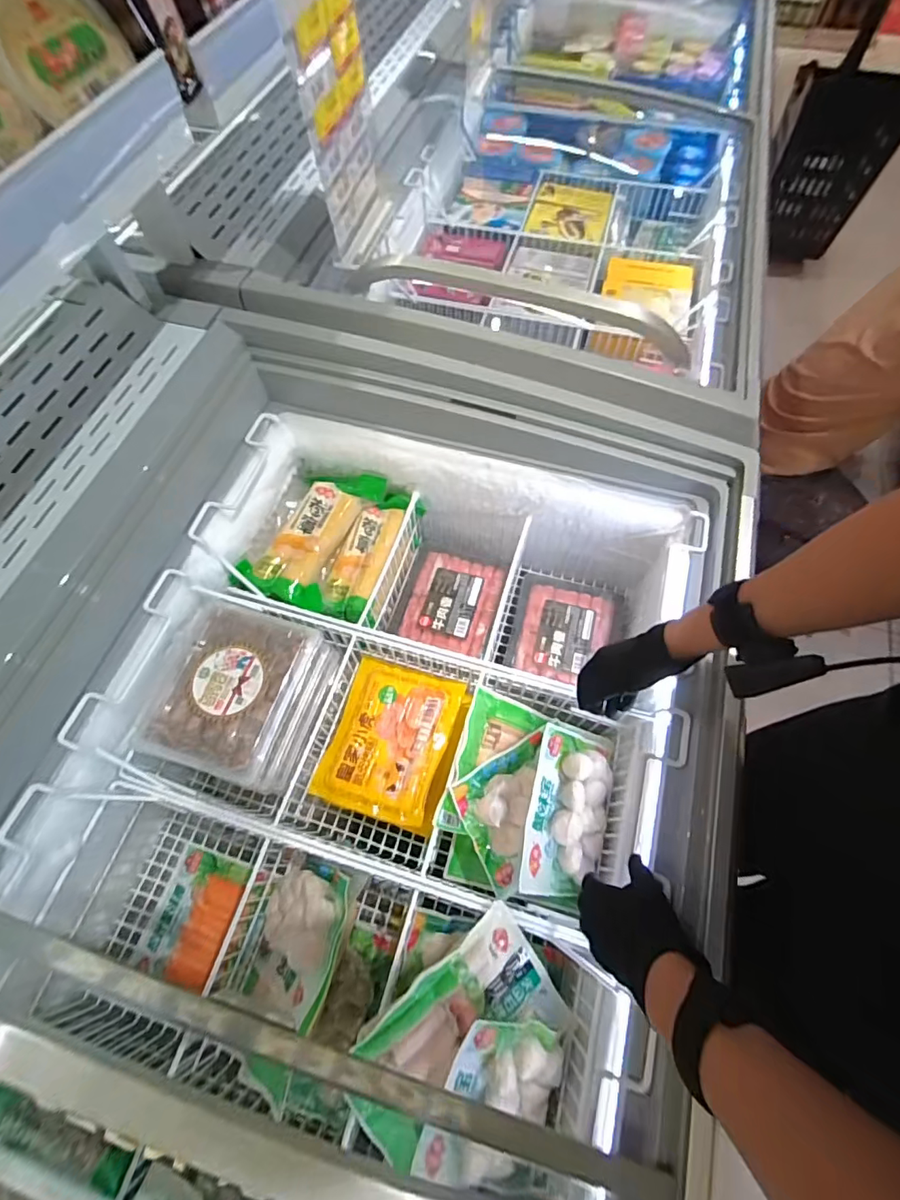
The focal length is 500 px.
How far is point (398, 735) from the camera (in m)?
0.711
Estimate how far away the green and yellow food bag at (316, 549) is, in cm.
80.7
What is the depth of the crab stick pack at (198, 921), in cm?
69.1
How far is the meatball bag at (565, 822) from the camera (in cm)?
65.0
